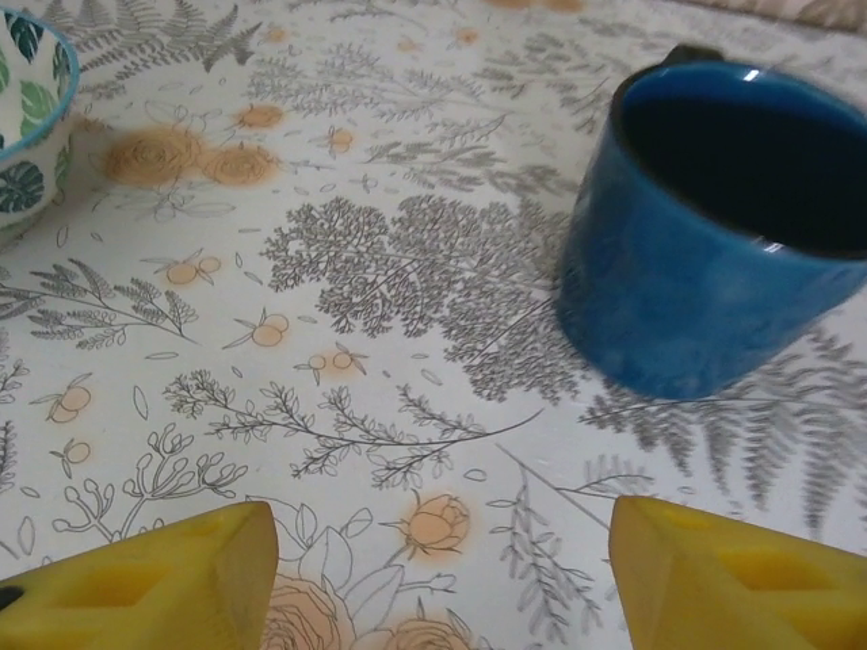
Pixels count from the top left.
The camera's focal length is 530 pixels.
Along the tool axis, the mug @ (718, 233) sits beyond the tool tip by 5.3 cm.
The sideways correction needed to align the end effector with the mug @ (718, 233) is 6.7 cm right.
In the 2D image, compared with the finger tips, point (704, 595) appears lower.
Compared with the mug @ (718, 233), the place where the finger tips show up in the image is lower.
